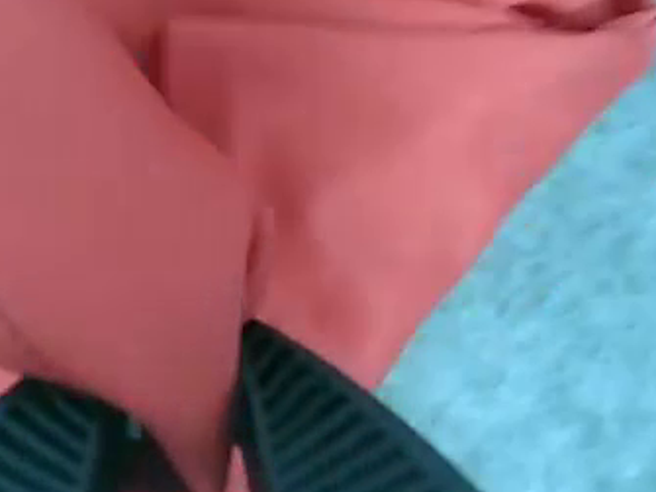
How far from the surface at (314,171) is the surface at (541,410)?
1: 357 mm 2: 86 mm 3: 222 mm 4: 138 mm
2
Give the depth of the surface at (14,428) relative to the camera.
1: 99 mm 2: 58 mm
1
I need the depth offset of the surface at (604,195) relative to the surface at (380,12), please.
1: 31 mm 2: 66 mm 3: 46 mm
1
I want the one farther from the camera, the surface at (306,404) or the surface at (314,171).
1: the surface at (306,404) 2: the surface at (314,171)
2
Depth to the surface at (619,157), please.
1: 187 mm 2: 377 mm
1
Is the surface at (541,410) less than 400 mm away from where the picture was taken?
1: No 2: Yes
2
